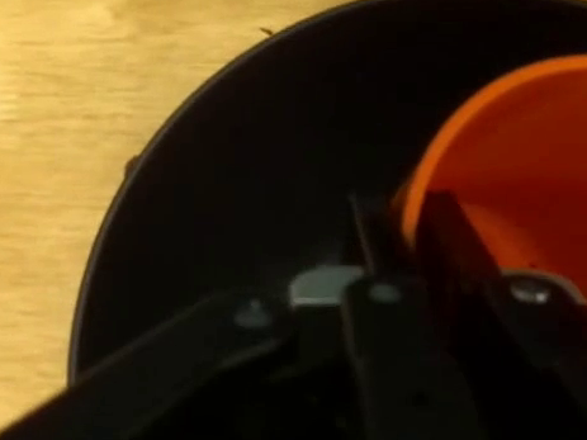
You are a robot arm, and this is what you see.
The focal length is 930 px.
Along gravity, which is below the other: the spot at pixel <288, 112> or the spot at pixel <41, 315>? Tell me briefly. It's the spot at pixel <41, 315>.
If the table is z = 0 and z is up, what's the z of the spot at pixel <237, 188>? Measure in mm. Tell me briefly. Its height is 45 millimetres.
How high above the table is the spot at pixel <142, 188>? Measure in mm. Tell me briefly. Its height is 65 millimetres.
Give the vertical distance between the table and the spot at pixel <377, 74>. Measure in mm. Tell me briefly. Its height is 54 millimetres.
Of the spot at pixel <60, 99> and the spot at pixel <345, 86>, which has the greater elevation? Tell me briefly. It's the spot at pixel <345, 86>.
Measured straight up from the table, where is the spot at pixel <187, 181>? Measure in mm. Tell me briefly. Its height is 56 millimetres.
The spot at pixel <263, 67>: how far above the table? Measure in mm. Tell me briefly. It's 64 millimetres up.
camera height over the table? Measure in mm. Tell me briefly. The camera is at 264 millimetres.
